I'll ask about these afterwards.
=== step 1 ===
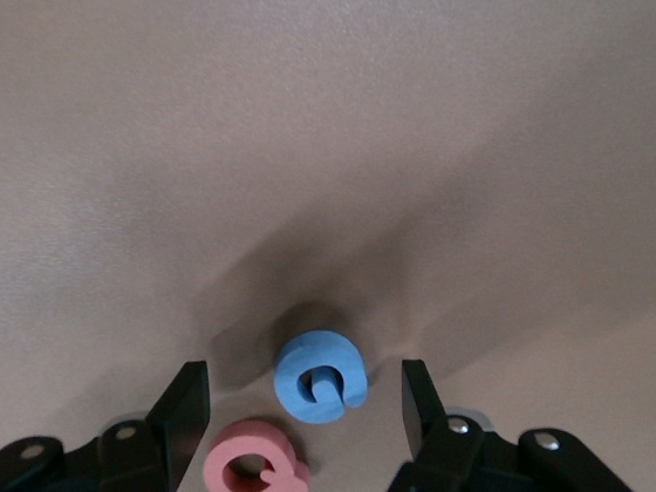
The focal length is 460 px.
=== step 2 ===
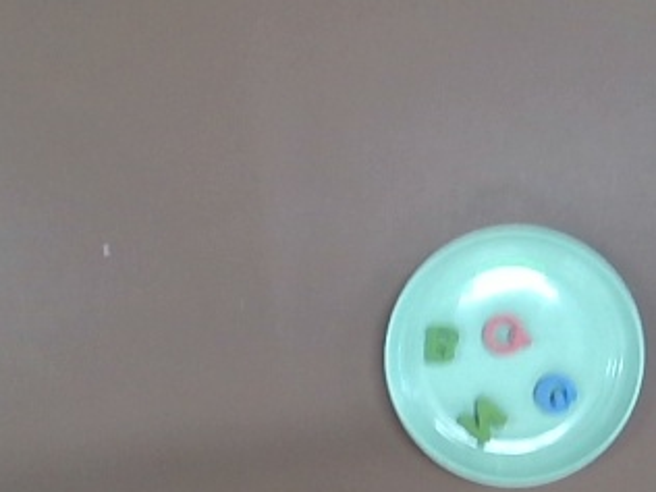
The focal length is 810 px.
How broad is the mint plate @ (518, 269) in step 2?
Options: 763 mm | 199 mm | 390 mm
199 mm
